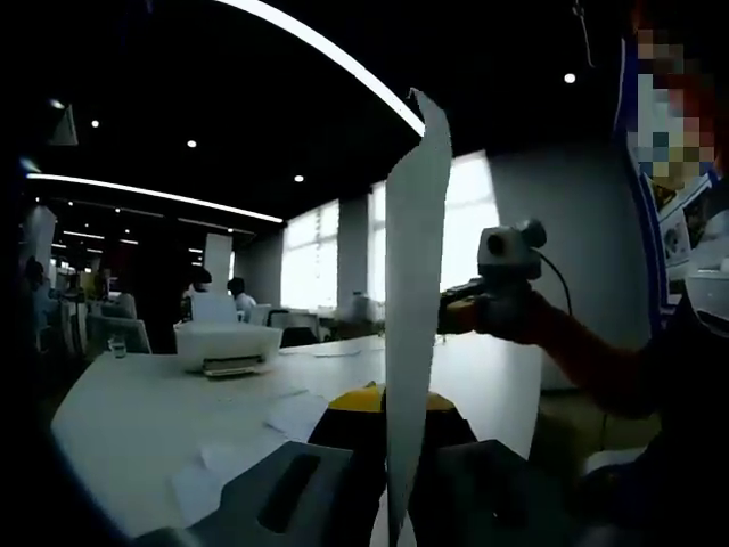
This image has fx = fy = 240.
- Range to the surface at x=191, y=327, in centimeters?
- 62.9 centimeters
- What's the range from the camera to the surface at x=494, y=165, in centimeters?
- 223.8 centimeters
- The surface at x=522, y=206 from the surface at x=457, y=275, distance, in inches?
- 39.7 inches
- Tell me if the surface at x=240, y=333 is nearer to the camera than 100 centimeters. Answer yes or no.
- yes
